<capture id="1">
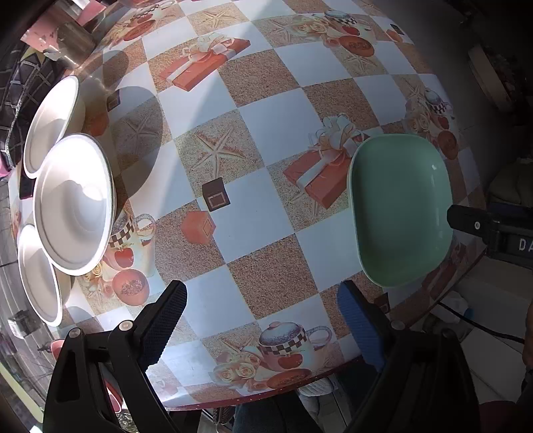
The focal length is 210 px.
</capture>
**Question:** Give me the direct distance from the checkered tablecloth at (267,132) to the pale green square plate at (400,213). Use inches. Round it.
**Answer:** About 6 inches

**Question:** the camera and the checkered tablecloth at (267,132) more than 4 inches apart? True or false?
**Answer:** True

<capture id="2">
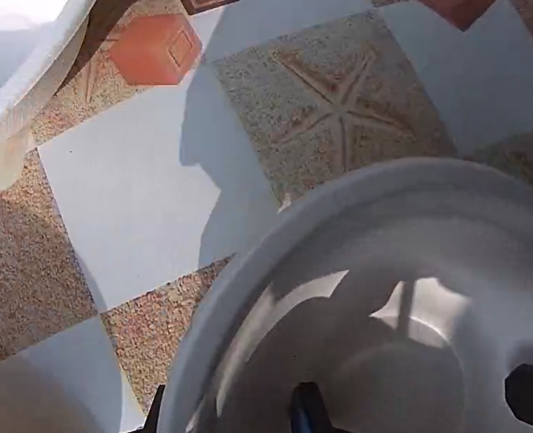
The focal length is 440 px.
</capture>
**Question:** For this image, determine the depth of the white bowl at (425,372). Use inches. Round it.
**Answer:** About 5 inches

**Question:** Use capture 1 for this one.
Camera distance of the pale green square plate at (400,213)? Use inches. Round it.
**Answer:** About 7 inches

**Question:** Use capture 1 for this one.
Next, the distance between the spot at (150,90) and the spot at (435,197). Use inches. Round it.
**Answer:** About 13 inches

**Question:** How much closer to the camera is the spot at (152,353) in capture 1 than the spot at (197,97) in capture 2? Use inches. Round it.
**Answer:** 3 inches

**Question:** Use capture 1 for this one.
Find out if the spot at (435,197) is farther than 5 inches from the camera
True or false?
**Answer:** True

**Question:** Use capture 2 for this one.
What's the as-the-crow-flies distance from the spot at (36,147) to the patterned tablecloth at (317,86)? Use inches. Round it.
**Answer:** About 4 inches

